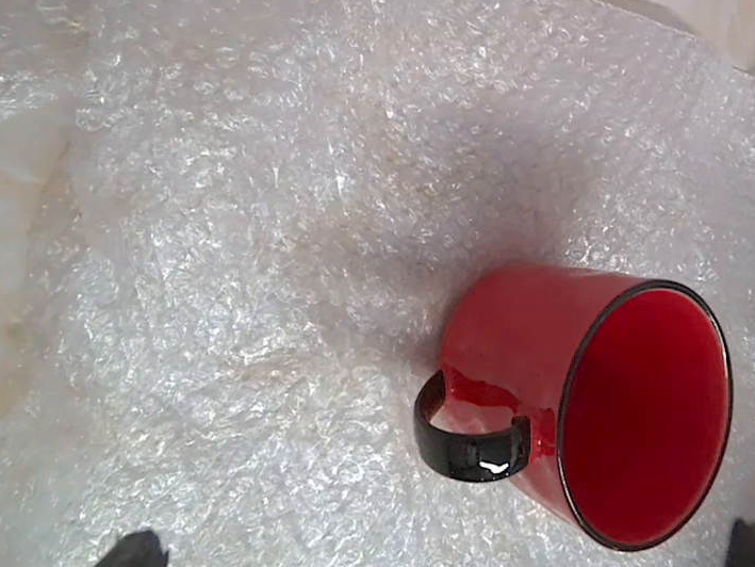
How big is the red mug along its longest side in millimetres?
116 mm
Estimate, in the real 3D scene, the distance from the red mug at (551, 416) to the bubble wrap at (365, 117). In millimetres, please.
125 mm
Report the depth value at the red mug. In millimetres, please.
235 mm
